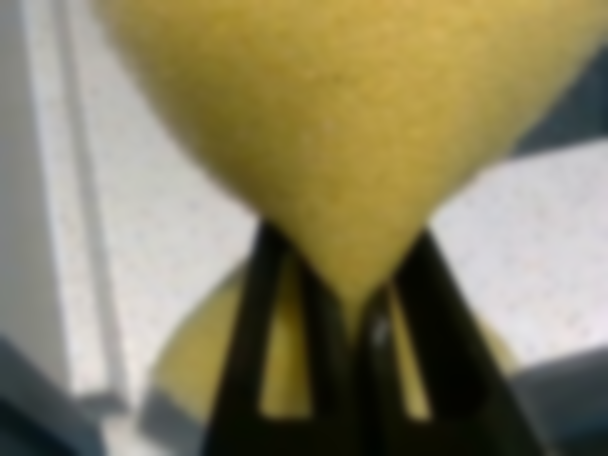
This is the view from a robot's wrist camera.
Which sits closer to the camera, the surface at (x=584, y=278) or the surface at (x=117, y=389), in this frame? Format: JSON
{"value": "surface at (x=117, y=389)"}
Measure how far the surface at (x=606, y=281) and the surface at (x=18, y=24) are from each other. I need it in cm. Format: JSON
{"value_cm": 28.8}
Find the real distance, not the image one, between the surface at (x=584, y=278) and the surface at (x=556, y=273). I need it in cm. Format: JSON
{"value_cm": 1.3}
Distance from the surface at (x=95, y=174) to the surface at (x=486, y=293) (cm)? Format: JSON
{"value_cm": 19.1}
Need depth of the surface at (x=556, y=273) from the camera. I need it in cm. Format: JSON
{"value_cm": 36.3}
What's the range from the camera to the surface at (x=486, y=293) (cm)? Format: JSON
{"value_cm": 35.5}
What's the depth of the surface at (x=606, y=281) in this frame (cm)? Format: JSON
{"value_cm": 36.2}
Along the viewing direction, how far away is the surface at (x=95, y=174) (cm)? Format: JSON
{"value_cm": 37.4}
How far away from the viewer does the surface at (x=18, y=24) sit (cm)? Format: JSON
{"value_cm": 34.0}
